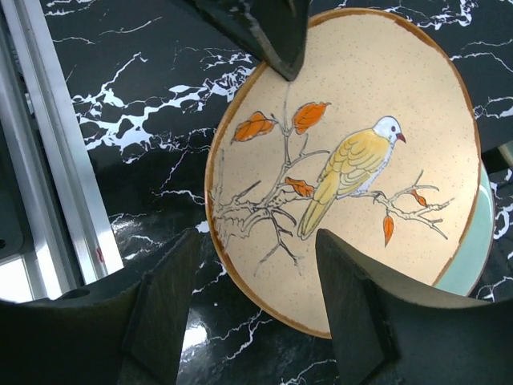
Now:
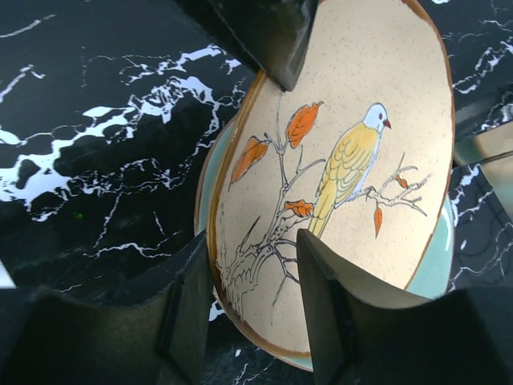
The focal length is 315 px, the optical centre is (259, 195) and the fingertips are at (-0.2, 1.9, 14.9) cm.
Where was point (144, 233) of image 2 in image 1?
[198, 184]
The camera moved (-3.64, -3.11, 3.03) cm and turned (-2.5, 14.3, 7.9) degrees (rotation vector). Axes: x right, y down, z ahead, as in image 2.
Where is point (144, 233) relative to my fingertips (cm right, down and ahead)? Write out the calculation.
Same point in image 1: (198, 184)
Lens distortion: small
Corrected for the turn = (198, 184) rotated by (2.5, -14.3, -7.9) degrees = (108, 184)
Shift in y = 184 - 233 = -49 px
Pixels from centre = 184 - 195 = -11 px
Depth = (focal length * move down - pixels from centre * move ahead) / shift = (315 * (-3.11) - (-11) * 3.03) / (-49) = (-979.65 - (-33.33)) / (-49) = -946.32 / (-49) = 19.3 cm
Right of the camera = (x - centre x) * depth / focal length = (144 - 259) * 19.3 / 315 = -7.0 cm
Down from the camera = (y - centre y) * depth / focal length = (233 - 195) * 19.3 / 315 = 2.3 cm
Offset = (right, down, depth) - fingertips = (-7.0, 2.3, 19.3) - (-0.2, 1.9, 14.9) = (-6.8, 0.4, 4.4) cm
Is that point where the fingertips would close? no
